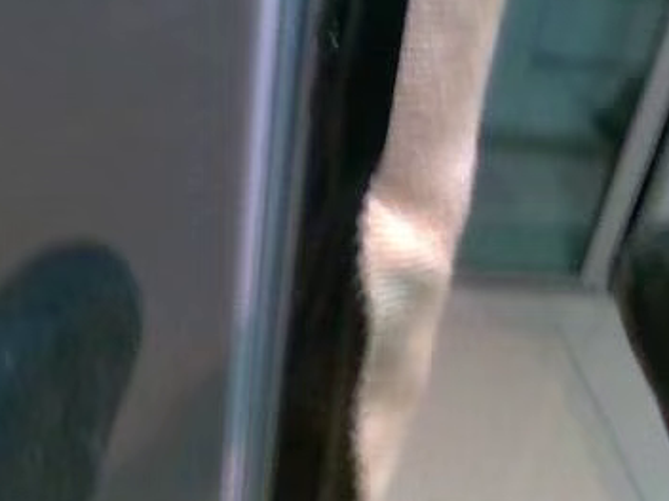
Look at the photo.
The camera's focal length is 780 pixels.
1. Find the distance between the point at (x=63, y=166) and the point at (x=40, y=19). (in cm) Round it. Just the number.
3
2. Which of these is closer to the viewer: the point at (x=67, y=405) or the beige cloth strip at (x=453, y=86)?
point at (x=67, y=405)
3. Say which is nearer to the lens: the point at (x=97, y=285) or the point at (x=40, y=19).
point at (x=97, y=285)
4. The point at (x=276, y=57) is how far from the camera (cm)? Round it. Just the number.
13
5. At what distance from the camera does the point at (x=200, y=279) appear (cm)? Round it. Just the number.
15
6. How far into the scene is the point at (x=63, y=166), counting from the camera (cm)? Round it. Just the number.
14
